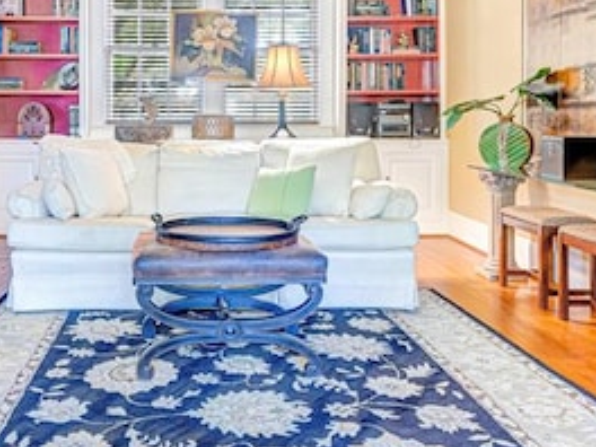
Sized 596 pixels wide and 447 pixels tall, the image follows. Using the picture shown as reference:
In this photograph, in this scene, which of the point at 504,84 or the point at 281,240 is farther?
the point at 504,84

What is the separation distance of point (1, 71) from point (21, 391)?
3941mm

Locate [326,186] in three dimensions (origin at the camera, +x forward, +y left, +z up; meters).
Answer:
(3.86, -0.14, 0.21)

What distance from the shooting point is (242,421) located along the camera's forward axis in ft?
7.65

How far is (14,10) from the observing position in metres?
5.50

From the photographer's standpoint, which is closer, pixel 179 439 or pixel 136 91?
pixel 179 439

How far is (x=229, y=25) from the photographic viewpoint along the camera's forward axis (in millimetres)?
5741

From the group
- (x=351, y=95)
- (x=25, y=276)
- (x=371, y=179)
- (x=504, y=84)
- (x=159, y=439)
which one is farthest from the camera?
(x=351, y=95)

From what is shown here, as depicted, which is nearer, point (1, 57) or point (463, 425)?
point (463, 425)

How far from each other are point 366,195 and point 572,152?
1.01 metres

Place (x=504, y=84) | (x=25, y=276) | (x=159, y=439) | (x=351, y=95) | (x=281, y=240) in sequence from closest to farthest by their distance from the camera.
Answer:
1. (x=159, y=439)
2. (x=281, y=240)
3. (x=25, y=276)
4. (x=504, y=84)
5. (x=351, y=95)

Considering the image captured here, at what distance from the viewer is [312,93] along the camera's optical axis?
6036 millimetres

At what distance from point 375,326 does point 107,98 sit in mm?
3358

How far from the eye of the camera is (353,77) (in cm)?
597

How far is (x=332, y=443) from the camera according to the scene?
7.24 ft

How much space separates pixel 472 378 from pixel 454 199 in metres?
3.23

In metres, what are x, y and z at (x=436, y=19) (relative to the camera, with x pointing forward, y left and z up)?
(5.98, -1.14, 1.72)

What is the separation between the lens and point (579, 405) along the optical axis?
8.58 ft

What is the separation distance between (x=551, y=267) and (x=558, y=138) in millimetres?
700

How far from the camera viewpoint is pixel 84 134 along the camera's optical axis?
223 inches

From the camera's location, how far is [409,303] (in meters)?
3.71

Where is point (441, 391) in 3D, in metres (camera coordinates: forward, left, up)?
(2.67, -0.49, -0.58)

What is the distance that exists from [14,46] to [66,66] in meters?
0.46
